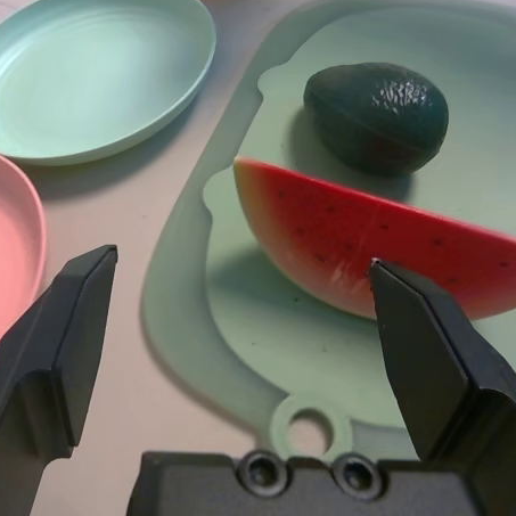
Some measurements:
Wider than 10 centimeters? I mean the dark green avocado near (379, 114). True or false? False.
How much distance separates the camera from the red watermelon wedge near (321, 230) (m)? I'd estimate 0.18 meters.
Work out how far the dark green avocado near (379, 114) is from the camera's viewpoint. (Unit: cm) About 23 centimeters.
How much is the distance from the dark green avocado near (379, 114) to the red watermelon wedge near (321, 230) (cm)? approx 9 centimeters
